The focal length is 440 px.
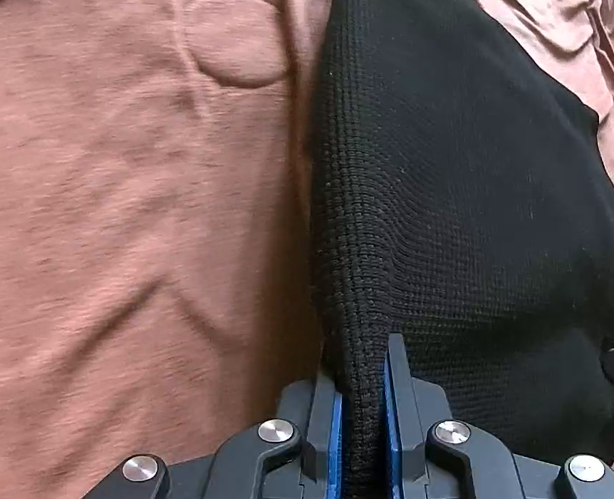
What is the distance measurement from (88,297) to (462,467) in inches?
4.46

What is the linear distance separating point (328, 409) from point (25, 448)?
9.5 centimetres

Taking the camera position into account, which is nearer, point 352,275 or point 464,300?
point 352,275

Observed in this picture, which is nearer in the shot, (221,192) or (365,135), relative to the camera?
(365,135)

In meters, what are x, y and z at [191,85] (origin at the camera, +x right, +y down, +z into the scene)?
(-0.046, -0.062, 0.157)

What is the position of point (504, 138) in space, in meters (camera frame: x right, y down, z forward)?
(0.089, -0.050, 0.179)

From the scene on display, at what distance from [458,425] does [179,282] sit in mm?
99

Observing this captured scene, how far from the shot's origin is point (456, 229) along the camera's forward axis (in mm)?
148

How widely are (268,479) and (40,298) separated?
90mm

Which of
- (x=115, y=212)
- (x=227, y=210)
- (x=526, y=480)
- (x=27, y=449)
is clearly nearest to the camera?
(x=526, y=480)

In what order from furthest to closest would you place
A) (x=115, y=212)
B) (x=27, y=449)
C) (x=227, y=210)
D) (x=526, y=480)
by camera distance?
1. (x=227, y=210)
2. (x=115, y=212)
3. (x=27, y=449)
4. (x=526, y=480)

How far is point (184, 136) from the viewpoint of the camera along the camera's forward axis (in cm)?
15.3

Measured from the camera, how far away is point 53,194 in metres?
0.124

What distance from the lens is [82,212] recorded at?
128mm

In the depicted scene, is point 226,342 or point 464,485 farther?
point 226,342

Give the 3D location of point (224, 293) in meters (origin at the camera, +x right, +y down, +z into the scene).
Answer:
(-0.029, 0.015, 0.150)

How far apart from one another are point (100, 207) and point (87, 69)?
52 millimetres

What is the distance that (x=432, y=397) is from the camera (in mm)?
90

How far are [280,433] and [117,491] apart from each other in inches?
1.33

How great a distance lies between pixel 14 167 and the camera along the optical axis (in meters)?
0.118

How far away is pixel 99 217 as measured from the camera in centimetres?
13.1

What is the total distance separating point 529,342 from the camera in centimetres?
16.3

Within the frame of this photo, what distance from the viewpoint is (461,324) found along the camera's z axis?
0.139 metres
